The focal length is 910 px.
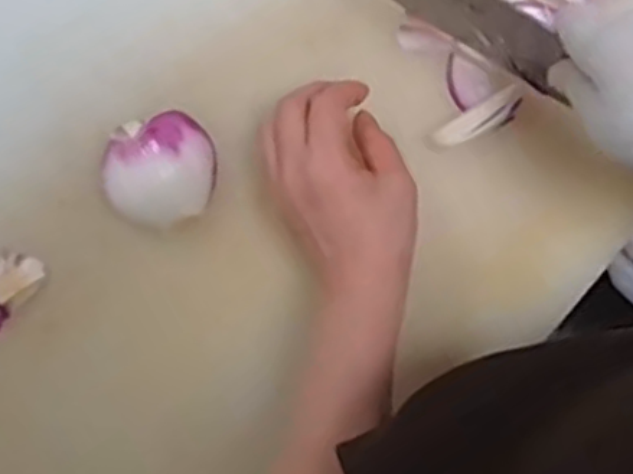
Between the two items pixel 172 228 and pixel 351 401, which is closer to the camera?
pixel 351 401

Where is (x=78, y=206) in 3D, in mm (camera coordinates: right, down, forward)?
(-141, -19, 544)

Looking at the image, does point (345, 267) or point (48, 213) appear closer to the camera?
point (345, 267)

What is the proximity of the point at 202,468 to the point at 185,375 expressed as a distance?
53 millimetres

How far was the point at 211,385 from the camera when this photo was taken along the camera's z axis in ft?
1.746

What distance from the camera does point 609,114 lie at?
411mm

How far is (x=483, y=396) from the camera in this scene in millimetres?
374

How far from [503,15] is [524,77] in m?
0.061

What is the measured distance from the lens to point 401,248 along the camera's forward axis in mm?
473

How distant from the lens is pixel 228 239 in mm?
533

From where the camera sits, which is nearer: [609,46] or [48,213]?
[609,46]

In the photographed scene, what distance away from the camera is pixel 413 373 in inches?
20.71

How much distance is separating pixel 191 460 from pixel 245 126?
0.643 feet

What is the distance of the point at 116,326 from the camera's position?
54.0 cm

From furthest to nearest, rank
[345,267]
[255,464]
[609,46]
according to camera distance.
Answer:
[255,464] > [345,267] > [609,46]

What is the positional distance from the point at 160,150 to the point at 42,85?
3.88 inches

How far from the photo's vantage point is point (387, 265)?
467 mm

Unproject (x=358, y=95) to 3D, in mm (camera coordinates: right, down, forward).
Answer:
(24, -80, 511)

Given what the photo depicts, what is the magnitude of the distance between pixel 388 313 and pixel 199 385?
13.4 cm

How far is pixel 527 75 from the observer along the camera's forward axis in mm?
510

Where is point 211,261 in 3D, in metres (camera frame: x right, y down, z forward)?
(-0.061, 0.014, 0.534)

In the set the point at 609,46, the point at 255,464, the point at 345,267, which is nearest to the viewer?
the point at 609,46

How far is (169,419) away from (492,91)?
267mm
